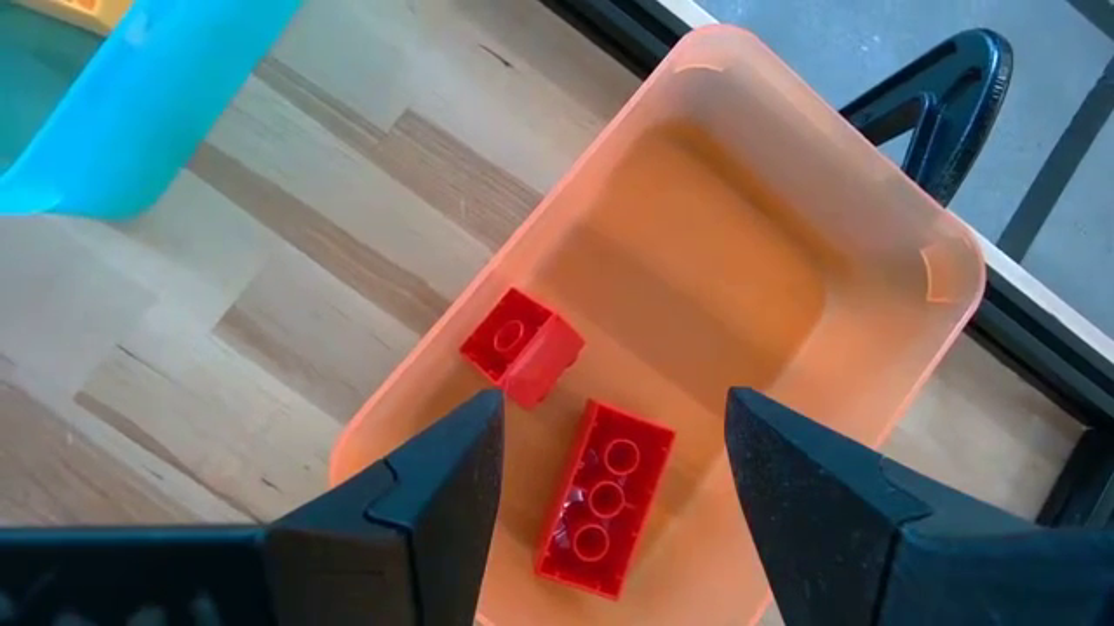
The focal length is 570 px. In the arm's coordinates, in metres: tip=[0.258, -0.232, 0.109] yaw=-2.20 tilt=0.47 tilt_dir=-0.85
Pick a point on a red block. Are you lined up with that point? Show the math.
Red block: at (620, 451)
Going straight down, the gripper lands at: (561, 391)
Offset right in the picture ≈ 0.019 m
Offset up in the picture ≈ -0.022 m
Picture right, in the arm's axes = (cos(yaw), sin(yaw)) = (cos(-2.20), sin(-2.20)) = (-0.589, -0.808)
Picture up, in the arm's axes = (-sin(yaw), cos(yaw)) = (0.808, -0.589)
Move = offset right · picture right + offset up · picture up = 0.019 · (-0.589, -0.808) + (-0.022) · (0.808, -0.589) = (-0.029, -0.002) m
Goal = tip + move = (0.258, -0.232) + (-0.029, -0.002) = (0.229, -0.234) m
Length of the move = √((-0.029)² + (-0.002)²) = 0.029 m
Lined up (within 0.02 m)? 0.029 ≥ 0.02, so no
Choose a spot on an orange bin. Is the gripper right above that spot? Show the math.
Orange bin: at (744, 258)
Going straight down, the gripper lands at: (561, 391)
Offset right in the picture ≈ 0.078 m
Offset up in the picture ≈ 0.056 m
Picture right, in the arm's axes = (cos(yaw), sin(yaw)) = (cos(-2.20), sin(-2.20)) = (-0.589, -0.808)
Picture up, in the arm's axes = (-sin(yaw), cos(yaw)) = (0.808, -0.589)
Move = offset right · picture right + offset up · picture up = 0.078 · (-0.589, -0.808) + 0.056 · (0.808, -0.589) = (-0.001, -0.096) m
Goal = tip + move = (0.258, -0.232) + (-0.001, -0.096) = (0.257, -0.328) m
Length of the move = √((-0.001)² + (-0.096)²) = 0.096 m
Lined up (within 0.02 m)? 0.096 ≥ 0.02, so no
